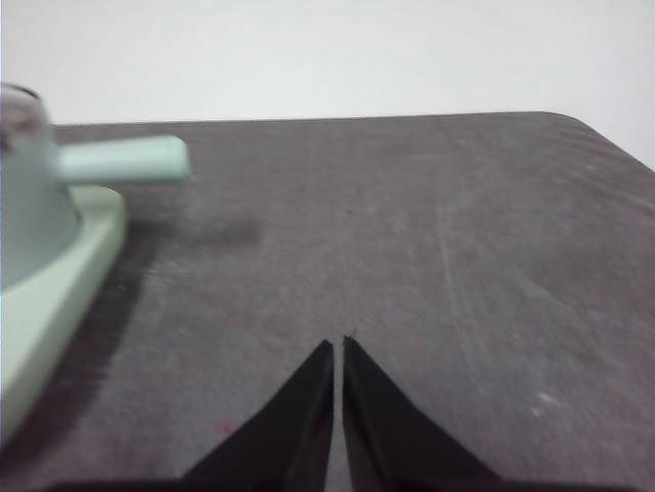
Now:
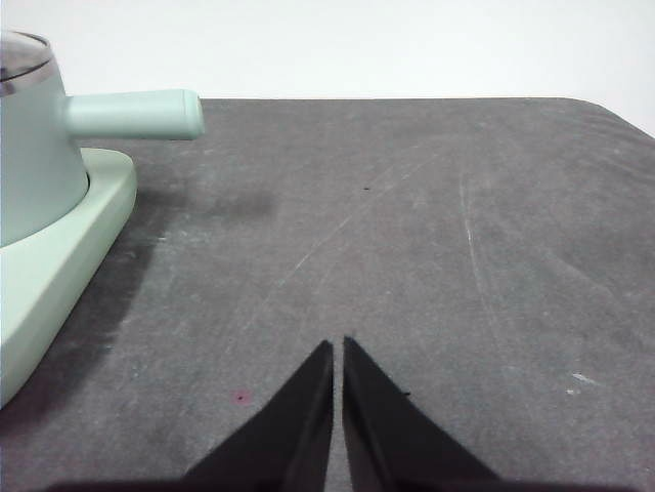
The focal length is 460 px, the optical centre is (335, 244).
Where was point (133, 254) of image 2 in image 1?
[123, 288]
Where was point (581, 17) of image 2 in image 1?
[555, 35]
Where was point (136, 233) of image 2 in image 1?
[126, 265]
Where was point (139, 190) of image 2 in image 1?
[129, 221]
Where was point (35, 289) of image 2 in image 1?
[31, 334]
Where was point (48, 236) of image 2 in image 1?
[42, 279]
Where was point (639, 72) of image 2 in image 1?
[613, 85]
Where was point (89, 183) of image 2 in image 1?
[79, 223]
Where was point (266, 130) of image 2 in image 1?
[252, 154]
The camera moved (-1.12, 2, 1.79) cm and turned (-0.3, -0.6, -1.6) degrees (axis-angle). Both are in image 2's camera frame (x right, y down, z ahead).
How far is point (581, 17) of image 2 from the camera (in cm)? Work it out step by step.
In image 1: (555, 35)
Lens distortion: small
Corrected for the turn = (555, 35) rotated by (0.3, 0.6, 1.6) degrees = (567, 37)
Shift in y = 37 − 17 = 20 px
Pixels from centre = 37 − 244 = -207 px
Depth = (focal length × move down − pixels from centre × move ahead) ÷ shift = (460 × 2 − (-207) × 1.79) ÷ 20 = (920 − (-370.53)) ÷ 20 = 1290.53 ÷ 20 = 64.5 cm
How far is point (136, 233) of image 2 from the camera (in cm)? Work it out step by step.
In image 1: (126, 265)
Lens distortion: small
Corrected for the turn = (126, 265) rotated by (0.3, 0.6, 1.6) degrees = (131, 257)
Shift in y = 257 − 233 = 24 px
Pixels from centre = 257 − 244 = 13 px
Depth = (focal length × move down − pixels from centre × move ahead) ÷ shift = (460 × 2 − 13 × 1.79) ÷ 24 = (920 − 23.27) ÷ 24 = 896.73 ÷ 24 = 37.4 cm
